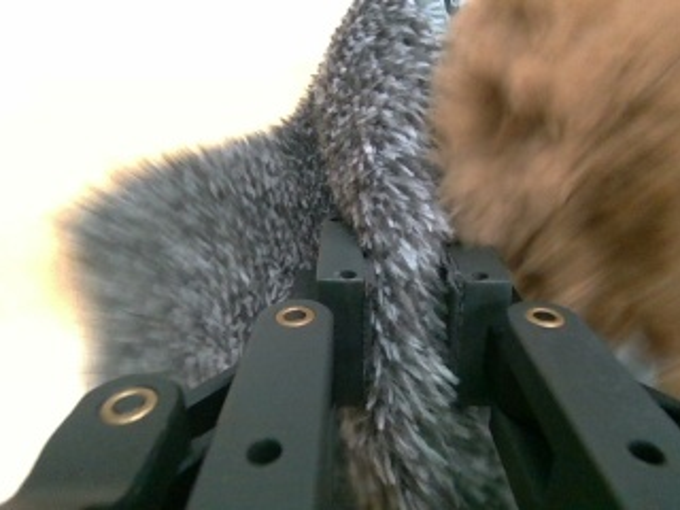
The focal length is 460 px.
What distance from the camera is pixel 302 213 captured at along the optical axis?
14.4cm

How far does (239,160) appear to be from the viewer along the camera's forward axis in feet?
0.550

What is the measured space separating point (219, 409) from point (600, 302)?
7.6cm

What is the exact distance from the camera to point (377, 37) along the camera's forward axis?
4.62 inches

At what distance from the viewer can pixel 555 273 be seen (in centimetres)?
9.5

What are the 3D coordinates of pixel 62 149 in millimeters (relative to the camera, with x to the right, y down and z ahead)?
(-105, -40, 179)

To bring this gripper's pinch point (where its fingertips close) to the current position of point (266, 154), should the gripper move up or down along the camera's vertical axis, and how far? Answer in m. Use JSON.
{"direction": "up", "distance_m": 0.031}

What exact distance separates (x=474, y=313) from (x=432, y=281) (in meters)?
0.012

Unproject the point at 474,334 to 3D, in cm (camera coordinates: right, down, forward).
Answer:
(2.5, 1.5, 8.5)

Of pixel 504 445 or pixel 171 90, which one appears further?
pixel 171 90

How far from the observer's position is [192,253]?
0.153m

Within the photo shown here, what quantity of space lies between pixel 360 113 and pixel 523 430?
3.02 inches

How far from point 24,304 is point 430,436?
0.134 meters

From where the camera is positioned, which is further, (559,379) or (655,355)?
(655,355)

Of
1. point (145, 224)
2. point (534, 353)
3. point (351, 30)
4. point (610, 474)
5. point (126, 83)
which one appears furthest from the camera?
point (126, 83)

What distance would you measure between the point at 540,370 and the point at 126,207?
146mm

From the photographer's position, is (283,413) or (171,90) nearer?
(283,413)

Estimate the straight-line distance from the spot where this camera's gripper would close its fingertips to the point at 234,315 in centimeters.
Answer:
5.7

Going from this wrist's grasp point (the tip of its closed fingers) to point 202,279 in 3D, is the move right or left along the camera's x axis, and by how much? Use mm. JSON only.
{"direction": "left", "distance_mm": 54}

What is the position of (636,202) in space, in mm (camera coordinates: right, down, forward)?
(57, -10, 85)

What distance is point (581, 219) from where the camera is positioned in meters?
0.090

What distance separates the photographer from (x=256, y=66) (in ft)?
0.737

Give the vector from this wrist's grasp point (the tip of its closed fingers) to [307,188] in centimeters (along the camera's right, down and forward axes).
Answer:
(-2.1, -1.7, 4.1)

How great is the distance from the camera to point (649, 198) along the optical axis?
0.083m

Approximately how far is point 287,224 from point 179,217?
4.1 centimetres

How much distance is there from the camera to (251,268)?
0.145m

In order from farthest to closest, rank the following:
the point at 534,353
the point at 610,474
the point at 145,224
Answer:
the point at 145,224
the point at 534,353
the point at 610,474
